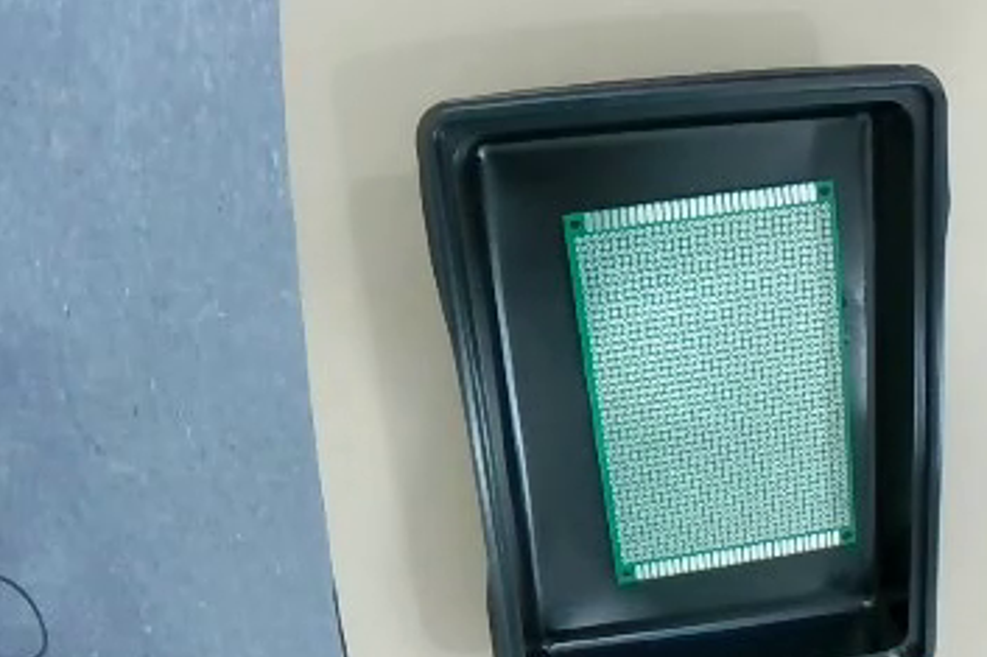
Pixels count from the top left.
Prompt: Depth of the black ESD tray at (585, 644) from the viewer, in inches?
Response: Approx. 12.6 inches

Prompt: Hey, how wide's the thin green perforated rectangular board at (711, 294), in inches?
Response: Approx. 3.1 inches

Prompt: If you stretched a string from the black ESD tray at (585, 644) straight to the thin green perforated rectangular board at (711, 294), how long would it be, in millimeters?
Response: Approx. 120 millimeters

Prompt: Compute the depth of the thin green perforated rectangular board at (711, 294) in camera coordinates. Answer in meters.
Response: Approx. 0.291 meters

